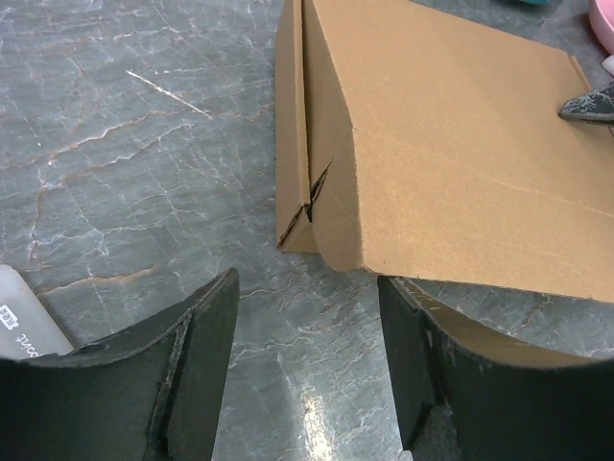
Along the gripper's forward direction, how far do the fingertips have left to the box located at column 432, row 162 in cm? Use a full sentence. The forward offset of the box located at column 432, row 162 from the gripper's fingertips along the gripper's axis is 5.9 cm.
Is the box located at column 432, row 162 on the gripper's right or left side? Use a full sentence. To grasp the box located at column 432, row 162, the jaws have to slide right.
